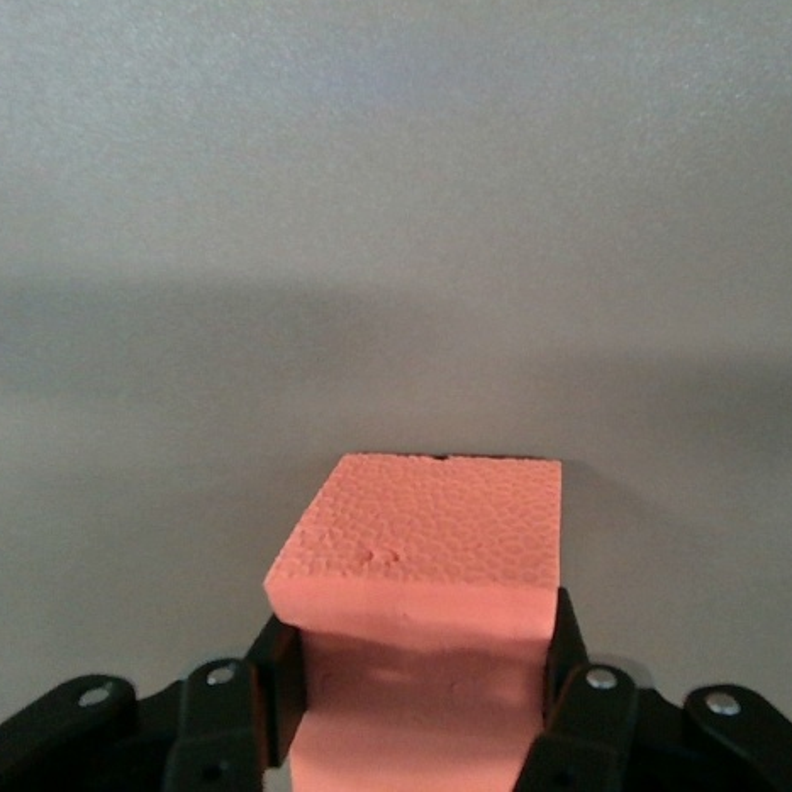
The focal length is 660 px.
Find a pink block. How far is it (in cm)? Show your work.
Location: (414, 575)
Edges: (286, 622), (551, 627)
Span in the image = √((551 - 286)² + (627 - 622)²) = 265 px
Actual span ≈ 5.4 cm
Distance from the camera = focal length × actual span / span in the image = 660 × 5.4 / 265 = 13.4 cm
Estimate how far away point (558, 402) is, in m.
0.177
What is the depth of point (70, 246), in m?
0.169
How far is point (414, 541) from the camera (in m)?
0.137
